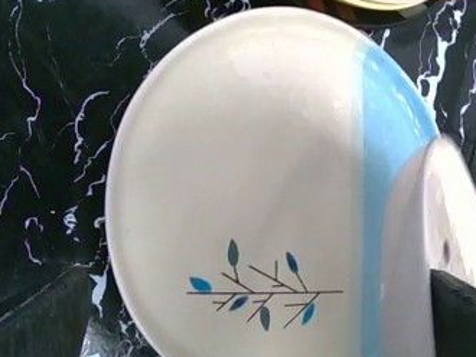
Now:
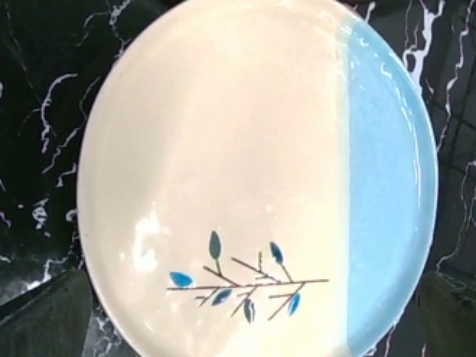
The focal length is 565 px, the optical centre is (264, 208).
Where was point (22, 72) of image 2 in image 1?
[59, 89]
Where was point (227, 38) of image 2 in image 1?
[247, 59]
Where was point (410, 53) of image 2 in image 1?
[424, 79]
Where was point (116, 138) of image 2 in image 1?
[143, 149]
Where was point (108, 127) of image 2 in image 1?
[136, 138]
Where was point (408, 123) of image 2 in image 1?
[422, 144]
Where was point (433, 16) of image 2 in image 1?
[446, 44]
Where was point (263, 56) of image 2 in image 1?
[281, 77]
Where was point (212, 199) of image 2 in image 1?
[231, 209]
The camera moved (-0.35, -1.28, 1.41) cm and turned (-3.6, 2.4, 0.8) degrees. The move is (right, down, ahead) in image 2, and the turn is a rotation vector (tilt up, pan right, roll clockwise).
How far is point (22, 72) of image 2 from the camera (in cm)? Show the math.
Match in image 1: (59, 89)
Lens distortion: small
With the camera's turn undone = (59, 89) rotated by (3.6, -2.4, -0.8) degrees = (26, 52)
Shift in y = 52 - 72 = -20 px
Pixels from centre = 52 - 208 = -156 px
Depth = (focal length × move down - pixels from centre × move ahead) / shift = (565 × (-1.28) - (-156) × 1.41) / (-20) = (-723.2 - (-219.96)) / (-20) = -503.24 / (-20) = 25.2 cm
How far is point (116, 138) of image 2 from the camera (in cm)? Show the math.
Match in image 1: (143, 149)
Lens distortion: small
With the camera's turn undone = (143, 149) rotated by (3.6, -2.4, -0.8) degrees = (116, 114)
Shift in y = 114 - 138 = -24 px
Pixels from centre = 114 - 208 = -94 px
Depth = (focal length × move down - pixels from centre × move ahead) / shift = (565 × (-1.28) - (-94) × 1.41) / (-24) = (-723.2 - (-132.54)) / (-24) = -590.66 / (-24) = 24.6 cm
